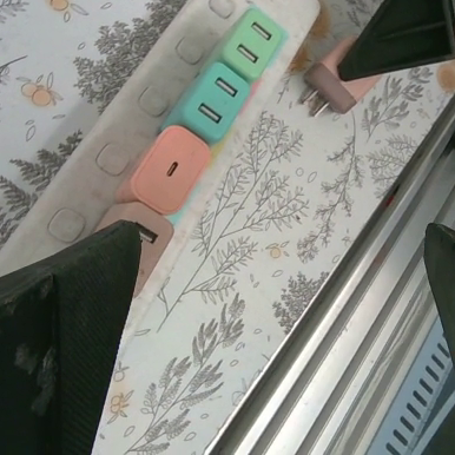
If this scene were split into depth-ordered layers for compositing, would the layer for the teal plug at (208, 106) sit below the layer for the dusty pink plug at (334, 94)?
no
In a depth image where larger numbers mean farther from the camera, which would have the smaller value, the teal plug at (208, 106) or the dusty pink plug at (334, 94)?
the teal plug
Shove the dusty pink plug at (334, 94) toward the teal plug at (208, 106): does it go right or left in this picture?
left
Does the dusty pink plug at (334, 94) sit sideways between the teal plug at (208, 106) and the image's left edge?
no
